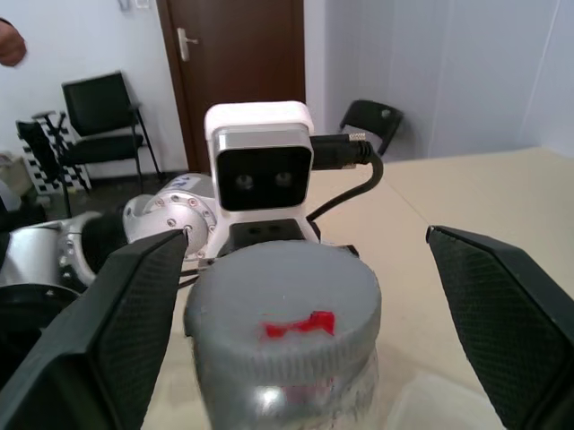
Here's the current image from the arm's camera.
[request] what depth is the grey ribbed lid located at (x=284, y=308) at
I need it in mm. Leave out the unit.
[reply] 80
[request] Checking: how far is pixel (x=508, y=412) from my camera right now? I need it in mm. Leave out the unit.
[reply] 68
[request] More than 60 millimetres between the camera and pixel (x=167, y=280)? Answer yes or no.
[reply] yes
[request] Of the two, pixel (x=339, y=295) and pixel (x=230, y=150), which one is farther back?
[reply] pixel (x=230, y=150)
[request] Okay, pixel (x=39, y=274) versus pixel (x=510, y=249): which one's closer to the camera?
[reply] pixel (x=510, y=249)
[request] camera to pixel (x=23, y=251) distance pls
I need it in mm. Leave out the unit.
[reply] 245
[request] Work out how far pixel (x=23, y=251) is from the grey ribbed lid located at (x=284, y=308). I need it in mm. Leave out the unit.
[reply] 245
